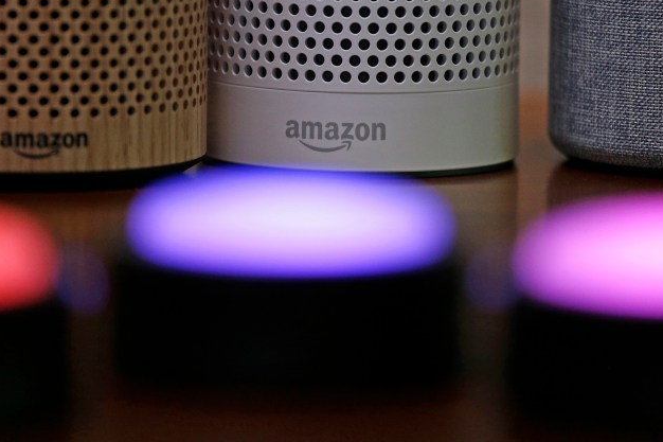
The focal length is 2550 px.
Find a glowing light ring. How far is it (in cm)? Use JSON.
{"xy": [290, 223], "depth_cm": 61.8}
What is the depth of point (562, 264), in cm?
60.2
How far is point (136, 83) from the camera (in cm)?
62.7
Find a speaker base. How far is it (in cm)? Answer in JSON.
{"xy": [364, 129], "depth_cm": 64.6}
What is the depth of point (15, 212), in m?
0.622
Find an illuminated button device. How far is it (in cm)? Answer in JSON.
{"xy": [288, 280], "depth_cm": 58.2}
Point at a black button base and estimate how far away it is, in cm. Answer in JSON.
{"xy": [287, 326], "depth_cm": 57.5}
